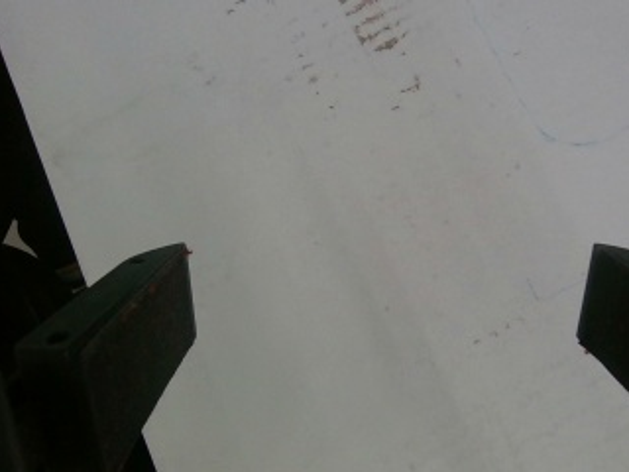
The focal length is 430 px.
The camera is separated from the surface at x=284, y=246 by 26.8 centimetres.
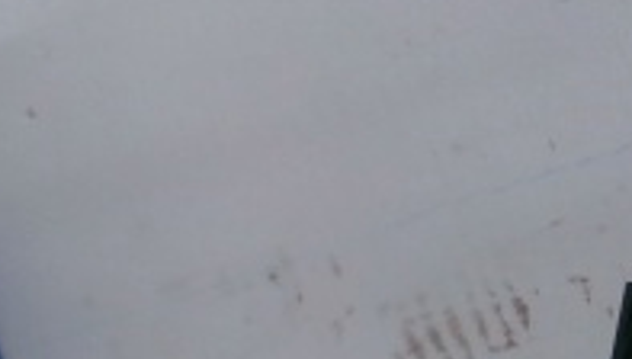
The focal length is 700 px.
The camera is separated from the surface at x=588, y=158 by 37.3 centimetres.
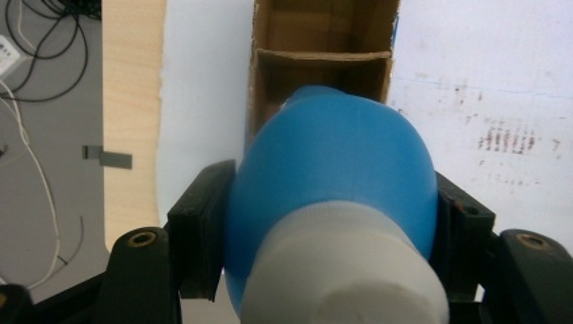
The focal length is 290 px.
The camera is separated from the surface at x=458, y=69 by 36.2 centimetres.
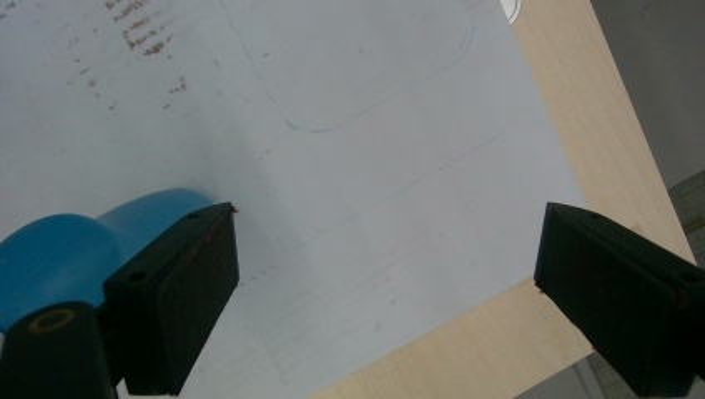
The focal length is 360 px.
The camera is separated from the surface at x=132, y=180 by 28.5 centimetres.
